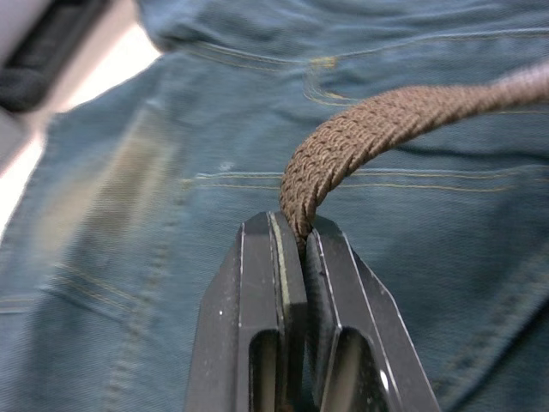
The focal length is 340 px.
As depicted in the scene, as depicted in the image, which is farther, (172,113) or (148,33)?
(148,33)

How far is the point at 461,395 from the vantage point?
0.356ft

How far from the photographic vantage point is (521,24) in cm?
15.5

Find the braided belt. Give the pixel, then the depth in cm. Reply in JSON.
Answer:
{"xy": [377, 130], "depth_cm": 7.5}

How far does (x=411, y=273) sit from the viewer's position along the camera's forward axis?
0.437ft

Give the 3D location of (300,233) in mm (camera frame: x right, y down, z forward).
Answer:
(6, 6, 78)

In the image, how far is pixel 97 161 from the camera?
0.304 m

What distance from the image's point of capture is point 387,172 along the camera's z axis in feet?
0.512

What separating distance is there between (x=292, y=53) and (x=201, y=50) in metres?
0.093

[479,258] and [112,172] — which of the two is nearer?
[479,258]

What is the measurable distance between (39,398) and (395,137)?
0.787ft

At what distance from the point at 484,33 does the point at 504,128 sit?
0.057 meters

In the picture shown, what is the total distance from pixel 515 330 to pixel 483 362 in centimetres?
1.5

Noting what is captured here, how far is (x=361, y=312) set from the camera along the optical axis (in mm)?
61

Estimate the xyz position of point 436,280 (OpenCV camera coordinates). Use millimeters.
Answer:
(62, 28, 127)

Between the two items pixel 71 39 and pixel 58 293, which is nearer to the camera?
pixel 58 293

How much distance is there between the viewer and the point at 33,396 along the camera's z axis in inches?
7.78

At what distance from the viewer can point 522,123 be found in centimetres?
13.6
